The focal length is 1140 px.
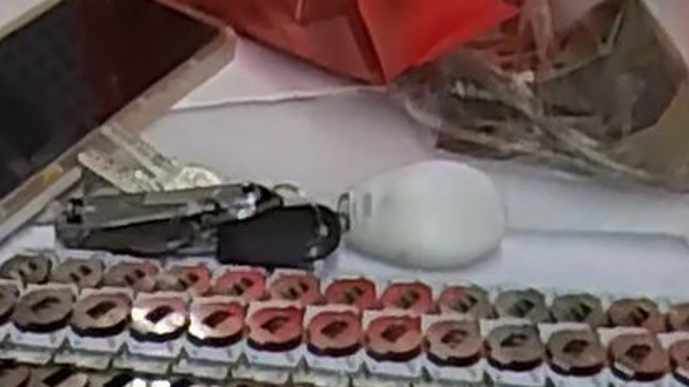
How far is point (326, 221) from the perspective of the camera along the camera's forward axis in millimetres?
399

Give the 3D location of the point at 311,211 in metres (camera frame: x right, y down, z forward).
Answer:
(-0.012, 0.006, 0.399)

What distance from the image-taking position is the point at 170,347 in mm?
340

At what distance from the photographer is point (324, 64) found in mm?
452

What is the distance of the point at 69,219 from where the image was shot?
0.39m

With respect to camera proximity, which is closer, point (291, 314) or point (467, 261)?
point (291, 314)

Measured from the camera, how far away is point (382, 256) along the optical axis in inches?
15.66

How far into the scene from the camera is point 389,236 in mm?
398

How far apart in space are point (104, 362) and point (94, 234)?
0.07m

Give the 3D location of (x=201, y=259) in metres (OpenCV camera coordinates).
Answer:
(-0.048, 0.022, 0.382)

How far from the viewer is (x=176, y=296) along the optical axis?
359 mm

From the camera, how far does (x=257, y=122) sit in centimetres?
45.8

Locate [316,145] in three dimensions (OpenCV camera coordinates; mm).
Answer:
(-12, -19, 456)

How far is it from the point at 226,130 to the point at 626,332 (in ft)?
0.57

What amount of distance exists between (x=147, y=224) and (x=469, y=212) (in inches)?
4.41

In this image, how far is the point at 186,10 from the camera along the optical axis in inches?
18.95

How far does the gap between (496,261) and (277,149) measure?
0.10m

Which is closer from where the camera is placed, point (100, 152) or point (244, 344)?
point (244, 344)

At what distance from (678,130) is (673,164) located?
0.01 metres

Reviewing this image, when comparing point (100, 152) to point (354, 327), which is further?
point (100, 152)

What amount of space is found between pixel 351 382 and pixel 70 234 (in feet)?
0.39
